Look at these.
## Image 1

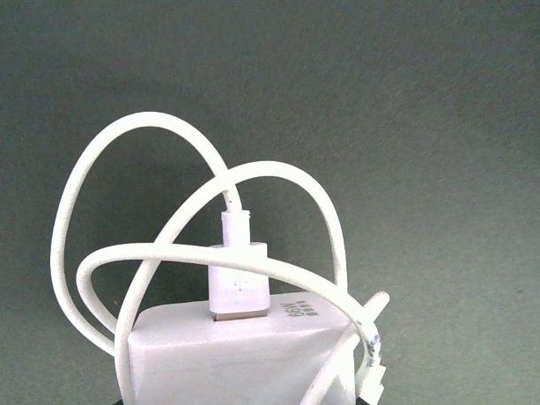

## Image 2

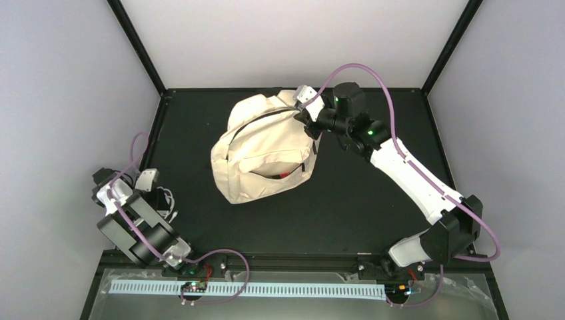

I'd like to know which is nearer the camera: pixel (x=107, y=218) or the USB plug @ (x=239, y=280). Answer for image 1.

the USB plug @ (x=239, y=280)

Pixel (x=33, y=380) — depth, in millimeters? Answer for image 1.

131 millimetres

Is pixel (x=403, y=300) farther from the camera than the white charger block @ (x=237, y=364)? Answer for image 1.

yep

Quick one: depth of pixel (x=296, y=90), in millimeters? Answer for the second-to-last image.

143 millimetres

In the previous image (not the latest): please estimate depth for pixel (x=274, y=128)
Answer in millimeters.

142 millimetres

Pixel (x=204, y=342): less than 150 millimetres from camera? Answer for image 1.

yep

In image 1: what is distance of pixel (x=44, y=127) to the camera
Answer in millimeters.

126 millimetres

